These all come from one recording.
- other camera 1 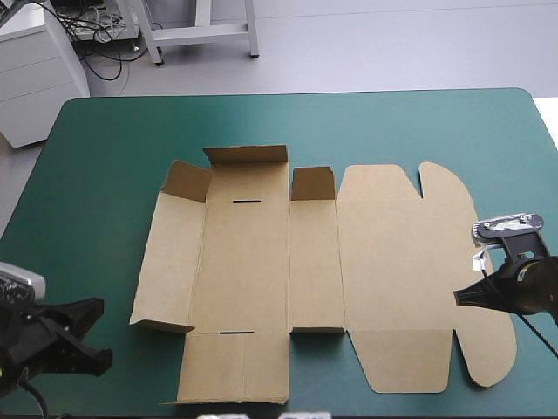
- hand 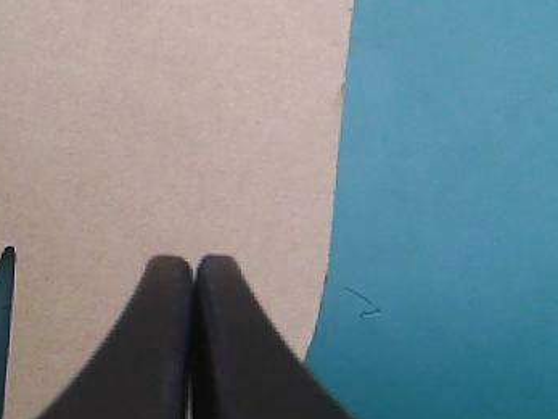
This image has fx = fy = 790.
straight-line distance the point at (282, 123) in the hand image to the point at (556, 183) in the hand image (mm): 98
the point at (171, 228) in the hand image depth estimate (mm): 255
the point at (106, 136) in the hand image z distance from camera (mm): 246
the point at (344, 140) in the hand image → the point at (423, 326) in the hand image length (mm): 67
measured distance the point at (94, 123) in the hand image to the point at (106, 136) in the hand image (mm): 6
